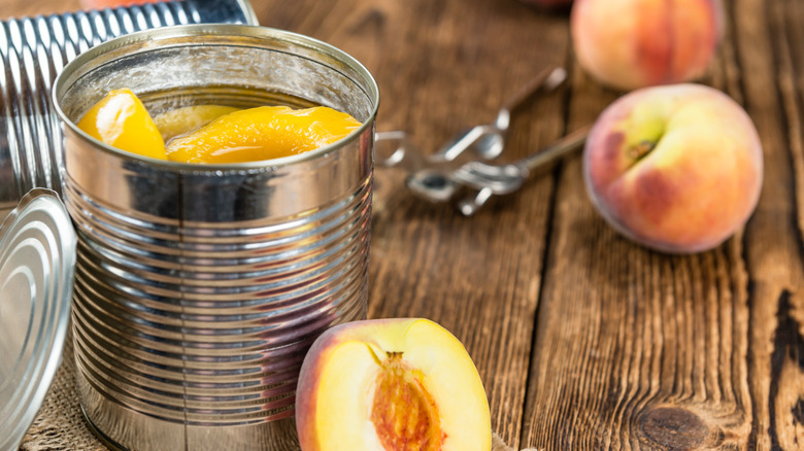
Seen from the camera, the can rim lies at a depth of 43.4 cm.
Between the red-blushed peach at [674, 167] and point [245, 177], the more distant from the lens is the red-blushed peach at [674, 167].
The distance from the camera to the peach slice at [262, 135] is 42.6 cm.
Measured from the camera, point [13, 319] is 41.3 cm away.
The camera is separated from point [204, 85] by 45.5 cm.
The distance between the lens and point [327, 361] is 40.1 cm.
